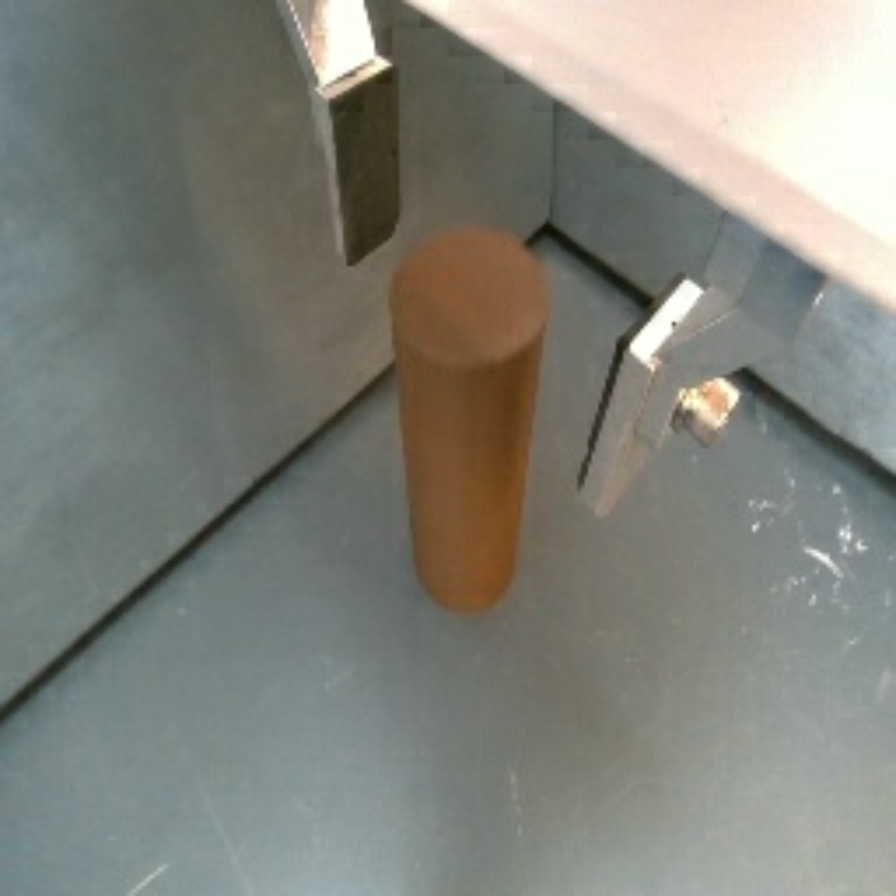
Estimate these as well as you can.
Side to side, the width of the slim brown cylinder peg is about 0.034 m.
